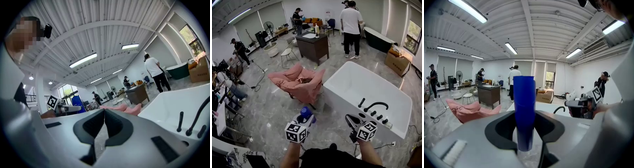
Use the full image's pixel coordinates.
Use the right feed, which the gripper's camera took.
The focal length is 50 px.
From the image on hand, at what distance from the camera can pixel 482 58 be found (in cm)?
306.8

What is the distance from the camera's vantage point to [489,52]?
9.864 feet

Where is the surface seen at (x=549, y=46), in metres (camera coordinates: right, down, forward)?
(1.102, -1.960, 2.407)

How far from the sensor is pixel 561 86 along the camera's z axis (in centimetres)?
389.8

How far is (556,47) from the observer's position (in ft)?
7.699

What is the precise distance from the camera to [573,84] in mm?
3666

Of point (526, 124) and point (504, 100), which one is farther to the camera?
point (504, 100)

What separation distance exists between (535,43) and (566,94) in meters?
3.760

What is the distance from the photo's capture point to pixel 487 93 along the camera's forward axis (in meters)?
1.423

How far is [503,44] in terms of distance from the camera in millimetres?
2344

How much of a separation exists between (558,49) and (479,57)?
209.46 inches

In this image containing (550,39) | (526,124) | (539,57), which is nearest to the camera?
(526,124)

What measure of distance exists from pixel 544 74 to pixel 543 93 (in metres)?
1.893

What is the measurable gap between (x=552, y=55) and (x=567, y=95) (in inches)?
117.62

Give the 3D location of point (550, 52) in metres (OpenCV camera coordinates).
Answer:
(1.429, -2.014, 3.053)

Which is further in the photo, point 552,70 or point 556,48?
point 552,70

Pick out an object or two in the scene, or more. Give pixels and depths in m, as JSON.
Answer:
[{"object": "blue cap", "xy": [524, 101], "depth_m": 0.070}]

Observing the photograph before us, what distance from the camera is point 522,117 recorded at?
2.80 inches
